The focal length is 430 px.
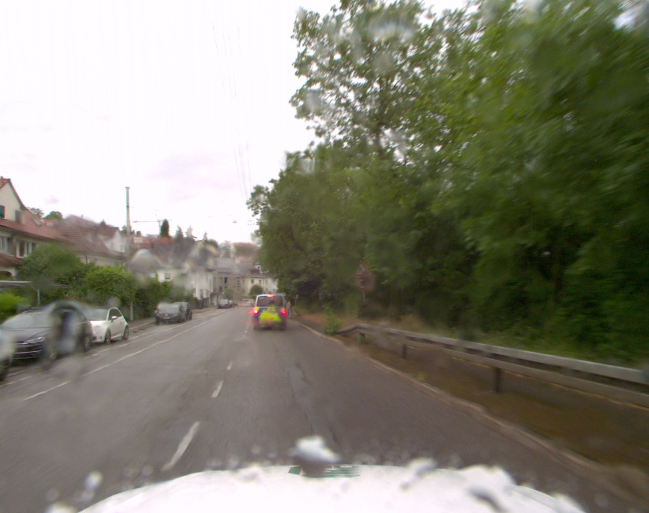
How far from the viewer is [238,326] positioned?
26.0 meters

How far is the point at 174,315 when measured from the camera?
31035 mm

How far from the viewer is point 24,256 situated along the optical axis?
36.5 m

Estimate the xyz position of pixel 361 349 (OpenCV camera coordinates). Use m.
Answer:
(1.04, 2.60, 11.93)

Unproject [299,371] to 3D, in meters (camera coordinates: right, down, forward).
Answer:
(-0.57, 2.53, 9.38)

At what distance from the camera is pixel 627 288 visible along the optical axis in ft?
27.3

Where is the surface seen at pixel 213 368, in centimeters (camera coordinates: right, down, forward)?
(-264, 262, 992)

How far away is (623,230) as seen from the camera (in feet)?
23.8

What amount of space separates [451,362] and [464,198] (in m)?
3.60

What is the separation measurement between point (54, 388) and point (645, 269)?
449 inches

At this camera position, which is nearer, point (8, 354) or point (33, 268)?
point (8, 354)

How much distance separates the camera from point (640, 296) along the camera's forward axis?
7.30 metres

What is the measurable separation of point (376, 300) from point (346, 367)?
12.5 meters

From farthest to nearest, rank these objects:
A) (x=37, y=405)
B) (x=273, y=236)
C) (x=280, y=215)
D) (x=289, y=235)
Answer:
1. (x=273, y=236)
2. (x=289, y=235)
3. (x=280, y=215)
4. (x=37, y=405)

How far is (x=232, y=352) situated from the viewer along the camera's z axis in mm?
12862

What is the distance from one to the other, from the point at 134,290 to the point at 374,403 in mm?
29309

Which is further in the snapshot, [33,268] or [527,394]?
[33,268]

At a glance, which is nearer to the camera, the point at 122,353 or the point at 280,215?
the point at 122,353

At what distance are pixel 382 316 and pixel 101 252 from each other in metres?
43.5

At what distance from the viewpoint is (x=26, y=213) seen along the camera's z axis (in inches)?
1623

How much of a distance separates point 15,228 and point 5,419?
117 feet

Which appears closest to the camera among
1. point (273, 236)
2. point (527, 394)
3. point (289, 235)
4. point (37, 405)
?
point (527, 394)

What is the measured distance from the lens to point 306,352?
12.7 m
